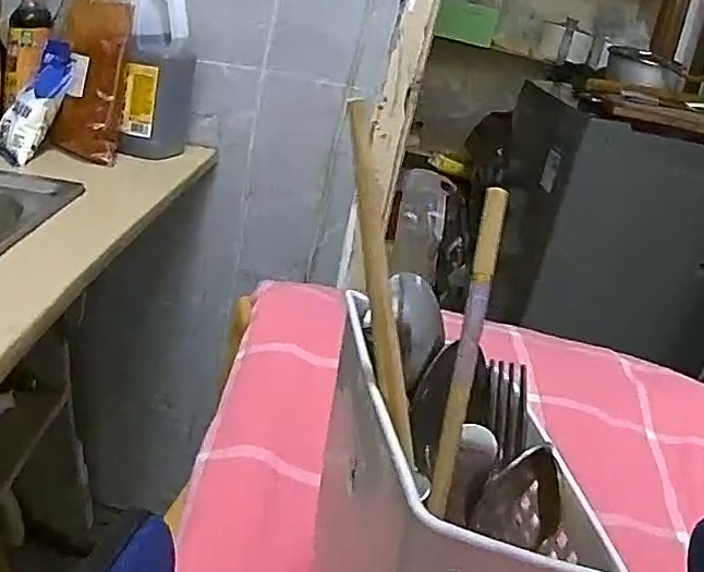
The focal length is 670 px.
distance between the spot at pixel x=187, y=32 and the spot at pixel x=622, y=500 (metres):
0.764
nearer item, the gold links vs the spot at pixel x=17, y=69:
not in the image
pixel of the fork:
x=506, y=392
